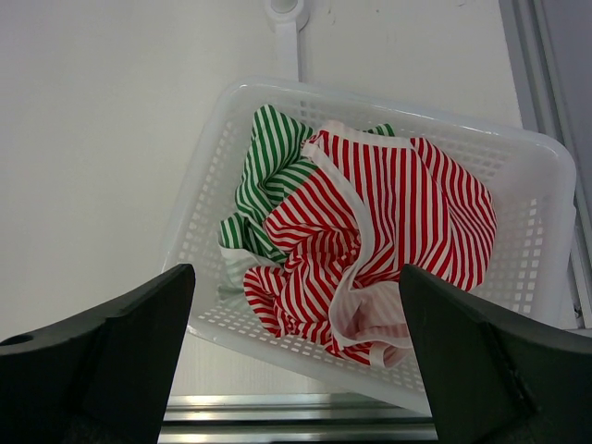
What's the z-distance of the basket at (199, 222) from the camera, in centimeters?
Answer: 36 cm
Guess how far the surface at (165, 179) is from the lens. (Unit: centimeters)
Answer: 47 cm
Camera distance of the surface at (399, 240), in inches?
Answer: 13 in
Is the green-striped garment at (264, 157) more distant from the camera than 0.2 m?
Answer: yes
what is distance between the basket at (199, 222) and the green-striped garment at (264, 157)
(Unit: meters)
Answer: 0.09 m
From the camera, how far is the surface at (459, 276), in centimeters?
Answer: 32 cm
